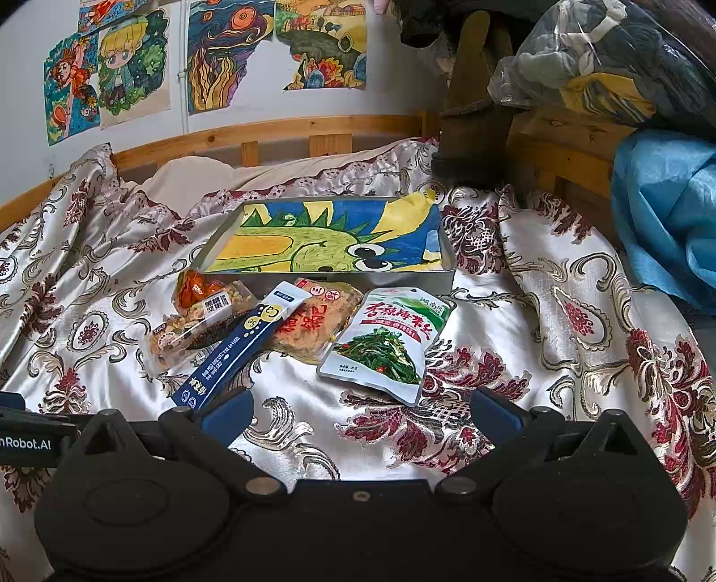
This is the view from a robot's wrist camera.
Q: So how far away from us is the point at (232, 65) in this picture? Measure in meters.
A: 0.720 meters
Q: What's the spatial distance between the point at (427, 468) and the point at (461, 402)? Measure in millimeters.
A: 67 millimeters
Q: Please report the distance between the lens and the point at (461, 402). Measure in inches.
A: 10.5 inches
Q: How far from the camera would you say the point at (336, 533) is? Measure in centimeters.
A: 4.4 centimeters
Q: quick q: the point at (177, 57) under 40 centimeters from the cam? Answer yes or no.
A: No
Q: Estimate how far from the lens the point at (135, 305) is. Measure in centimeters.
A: 41.3 centimeters
